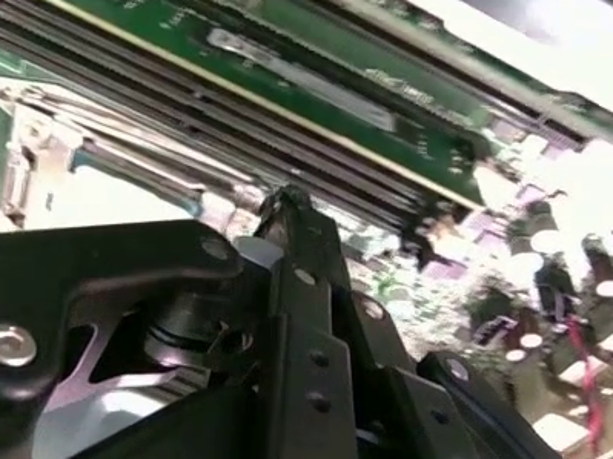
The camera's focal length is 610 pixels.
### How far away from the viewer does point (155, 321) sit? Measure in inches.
4.3 inches.

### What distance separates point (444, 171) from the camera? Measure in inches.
5.9 inches.

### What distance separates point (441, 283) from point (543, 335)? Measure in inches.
1.4 inches.

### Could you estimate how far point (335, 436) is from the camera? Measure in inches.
3.1 inches.

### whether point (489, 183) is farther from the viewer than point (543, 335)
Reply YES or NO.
NO.

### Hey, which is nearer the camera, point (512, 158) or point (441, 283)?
Point (512, 158).

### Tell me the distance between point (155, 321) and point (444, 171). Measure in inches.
3.1 inches.

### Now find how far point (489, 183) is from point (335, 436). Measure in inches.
3.9 inches.

